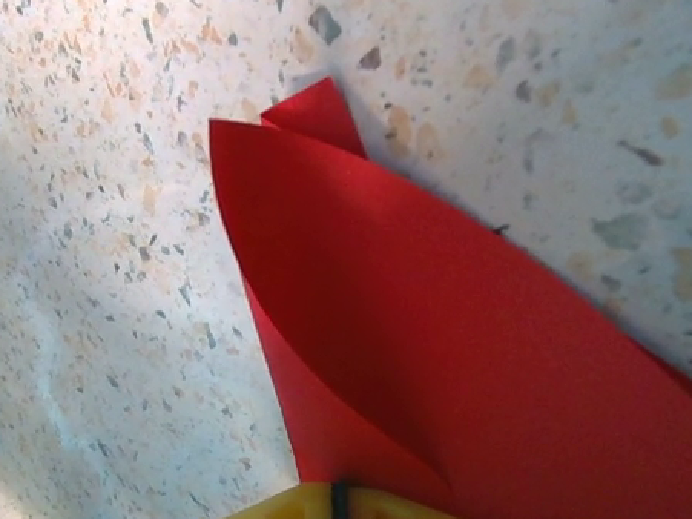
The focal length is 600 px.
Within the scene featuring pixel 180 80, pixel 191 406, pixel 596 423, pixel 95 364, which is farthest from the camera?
pixel 95 364

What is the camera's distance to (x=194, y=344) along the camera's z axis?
0.356ft

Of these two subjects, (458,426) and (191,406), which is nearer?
(458,426)

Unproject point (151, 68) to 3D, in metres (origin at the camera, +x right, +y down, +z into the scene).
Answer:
(-0.031, -0.030, 0.095)

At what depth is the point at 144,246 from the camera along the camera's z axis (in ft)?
0.36

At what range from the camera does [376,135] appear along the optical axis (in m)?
0.07

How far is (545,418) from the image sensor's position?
0.06m

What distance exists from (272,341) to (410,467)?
27 mm

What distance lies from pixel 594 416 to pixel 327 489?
41 mm

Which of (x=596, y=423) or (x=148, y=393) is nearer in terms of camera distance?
(x=596, y=423)

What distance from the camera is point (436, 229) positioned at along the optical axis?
66 millimetres

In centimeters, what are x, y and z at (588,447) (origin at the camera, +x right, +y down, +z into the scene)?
(2.5, 1.9, 6.0)

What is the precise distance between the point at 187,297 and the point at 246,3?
0.164 feet

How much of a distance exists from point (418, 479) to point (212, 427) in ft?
0.17

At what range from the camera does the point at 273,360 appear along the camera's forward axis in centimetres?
9.1

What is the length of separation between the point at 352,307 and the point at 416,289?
1.0 cm

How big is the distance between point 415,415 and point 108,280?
77 millimetres

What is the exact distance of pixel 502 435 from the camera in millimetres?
66

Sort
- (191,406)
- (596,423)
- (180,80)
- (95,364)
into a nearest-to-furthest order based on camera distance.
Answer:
(596,423) < (180,80) < (191,406) < (95,364)

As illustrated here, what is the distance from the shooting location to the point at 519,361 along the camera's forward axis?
0.207 feet

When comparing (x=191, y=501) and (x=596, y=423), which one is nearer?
(x=596, y=423)

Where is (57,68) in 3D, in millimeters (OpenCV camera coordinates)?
(-54, -36, 113)

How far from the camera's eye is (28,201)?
13.7cm
